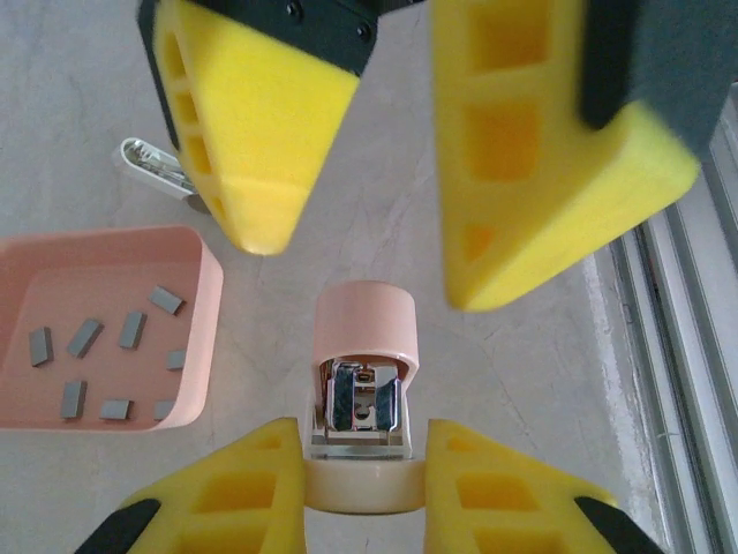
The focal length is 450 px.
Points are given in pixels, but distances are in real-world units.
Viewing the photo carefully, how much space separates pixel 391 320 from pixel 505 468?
3.4 centimetres

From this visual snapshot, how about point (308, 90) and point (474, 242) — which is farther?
point (308, 90)

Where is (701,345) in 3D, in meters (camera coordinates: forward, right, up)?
(0.255, 0.193, -0.038)

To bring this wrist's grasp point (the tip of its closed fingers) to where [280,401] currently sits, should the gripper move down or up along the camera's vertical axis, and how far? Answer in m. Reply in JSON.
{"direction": "down", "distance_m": 0.042}

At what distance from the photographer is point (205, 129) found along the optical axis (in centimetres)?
10.8

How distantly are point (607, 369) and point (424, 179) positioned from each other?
17.1 centimetres

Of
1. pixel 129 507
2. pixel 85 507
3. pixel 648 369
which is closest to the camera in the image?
pixel 129 507

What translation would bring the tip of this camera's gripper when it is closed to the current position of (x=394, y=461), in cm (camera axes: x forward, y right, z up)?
(-2.0, 0.4, 0.6)

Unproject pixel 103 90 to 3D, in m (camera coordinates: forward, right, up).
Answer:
(0.427, -0.247, 0.179)

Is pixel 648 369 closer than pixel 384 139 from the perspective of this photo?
Yes

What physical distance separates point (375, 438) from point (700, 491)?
9.46 inches

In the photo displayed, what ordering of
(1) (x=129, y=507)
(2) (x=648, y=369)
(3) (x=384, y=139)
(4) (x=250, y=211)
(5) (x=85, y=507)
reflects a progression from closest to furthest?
1. (1) (x=129, y=507)
2. (4) (x=250, y=211)
3. (2) (x=648, y=369)
4. (5) (x=85, y=507)
5. (3) (x=384, y=139)

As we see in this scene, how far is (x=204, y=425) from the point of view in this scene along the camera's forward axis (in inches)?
11.37

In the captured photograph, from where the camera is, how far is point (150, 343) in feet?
1.033

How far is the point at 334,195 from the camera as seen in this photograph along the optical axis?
336 millimetres

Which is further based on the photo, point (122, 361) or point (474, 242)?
point (122, 361)

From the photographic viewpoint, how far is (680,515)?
0.747 ft

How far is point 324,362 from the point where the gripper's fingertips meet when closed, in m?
0.020

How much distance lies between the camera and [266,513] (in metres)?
0.059

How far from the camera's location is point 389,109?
357 mm

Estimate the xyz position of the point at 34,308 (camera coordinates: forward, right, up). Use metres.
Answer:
(0.344, -0.252, -0.023)

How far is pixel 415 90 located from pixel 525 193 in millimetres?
335

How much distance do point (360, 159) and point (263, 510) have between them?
0.309 meters

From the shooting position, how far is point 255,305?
1.031ft

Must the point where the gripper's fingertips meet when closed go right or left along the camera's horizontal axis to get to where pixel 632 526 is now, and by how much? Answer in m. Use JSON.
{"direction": "right", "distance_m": 0.033}

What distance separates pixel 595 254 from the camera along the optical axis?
0.286 m

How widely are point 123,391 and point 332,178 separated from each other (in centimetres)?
21.0
